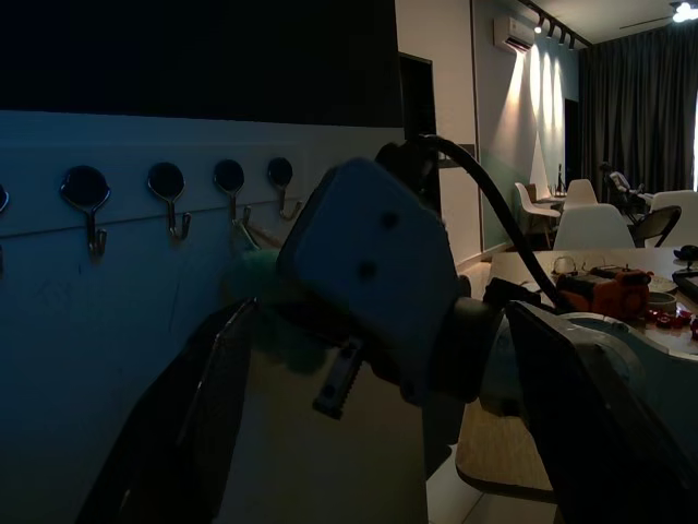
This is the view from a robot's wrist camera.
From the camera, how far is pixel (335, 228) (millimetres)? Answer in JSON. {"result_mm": 141}
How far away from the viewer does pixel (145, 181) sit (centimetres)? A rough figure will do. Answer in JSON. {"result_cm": 22}
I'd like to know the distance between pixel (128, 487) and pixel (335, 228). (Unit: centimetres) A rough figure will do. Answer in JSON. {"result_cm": 10}
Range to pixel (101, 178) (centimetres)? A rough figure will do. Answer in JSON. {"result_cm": 20}
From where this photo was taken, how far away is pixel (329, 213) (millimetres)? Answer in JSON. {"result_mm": 139}
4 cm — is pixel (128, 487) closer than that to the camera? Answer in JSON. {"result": false}
